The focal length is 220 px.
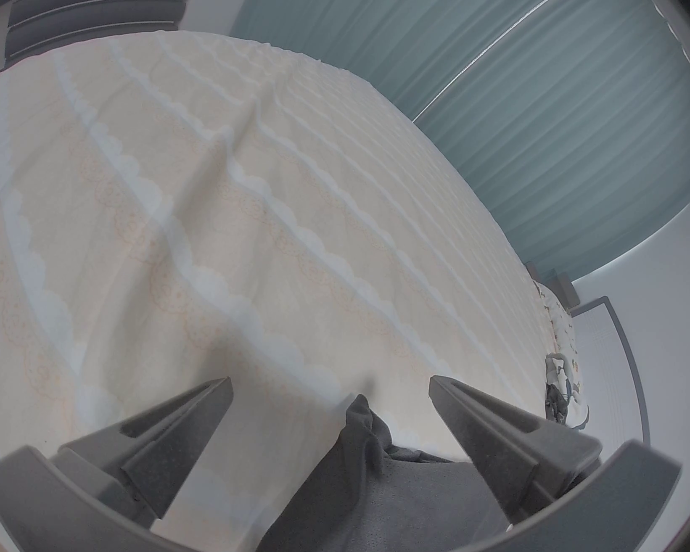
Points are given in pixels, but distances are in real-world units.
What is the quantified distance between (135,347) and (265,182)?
5.38 inches

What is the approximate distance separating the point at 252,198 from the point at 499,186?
1.594 meters

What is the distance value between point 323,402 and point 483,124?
1.567m

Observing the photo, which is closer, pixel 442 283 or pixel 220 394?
pixel 220 394

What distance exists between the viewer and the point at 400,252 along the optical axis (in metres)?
0.227

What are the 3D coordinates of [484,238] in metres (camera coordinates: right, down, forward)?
(0.415, -0.109, 0.584)

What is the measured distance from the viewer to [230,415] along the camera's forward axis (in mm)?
78

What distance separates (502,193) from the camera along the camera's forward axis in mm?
1213

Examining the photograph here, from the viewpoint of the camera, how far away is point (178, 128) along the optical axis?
4.57 inches

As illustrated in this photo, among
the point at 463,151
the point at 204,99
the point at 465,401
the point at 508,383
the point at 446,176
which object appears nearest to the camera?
the point at 465,401

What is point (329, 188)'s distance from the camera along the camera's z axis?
20.2 cm

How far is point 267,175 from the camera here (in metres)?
0.157

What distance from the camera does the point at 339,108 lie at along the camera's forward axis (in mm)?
347

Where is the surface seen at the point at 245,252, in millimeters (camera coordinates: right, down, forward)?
(-58, -14, 119)

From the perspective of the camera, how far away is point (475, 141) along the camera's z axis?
109.4 cm

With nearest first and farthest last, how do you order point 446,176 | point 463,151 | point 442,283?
point 442,283 → point 446,176 → point 463,151

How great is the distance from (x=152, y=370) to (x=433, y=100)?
1.576 m

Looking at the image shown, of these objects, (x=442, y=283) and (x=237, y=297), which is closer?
(x=237, y=297)

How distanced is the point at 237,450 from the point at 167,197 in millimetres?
130

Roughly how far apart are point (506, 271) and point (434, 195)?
1.342 ft

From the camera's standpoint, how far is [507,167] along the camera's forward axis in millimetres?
1100

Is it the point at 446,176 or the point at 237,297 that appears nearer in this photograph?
the point at 237,297

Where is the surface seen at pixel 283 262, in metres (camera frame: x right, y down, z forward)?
(-0.039, -0.008, 0.133)
